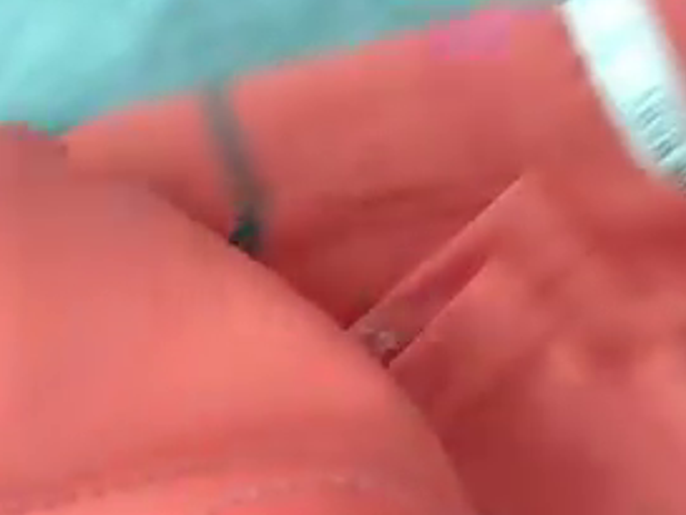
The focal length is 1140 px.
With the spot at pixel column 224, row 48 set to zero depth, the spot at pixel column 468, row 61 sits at -0.03 metres.
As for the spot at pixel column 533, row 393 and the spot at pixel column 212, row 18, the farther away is the spot at pixel column 212, row 18.
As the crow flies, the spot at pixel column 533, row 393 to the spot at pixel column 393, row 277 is 0.03 metres.
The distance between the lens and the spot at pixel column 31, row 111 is 0.24 metres.
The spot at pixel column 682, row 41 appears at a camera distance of 0.21 metres.
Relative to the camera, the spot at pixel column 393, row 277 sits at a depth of 0.20 metres.
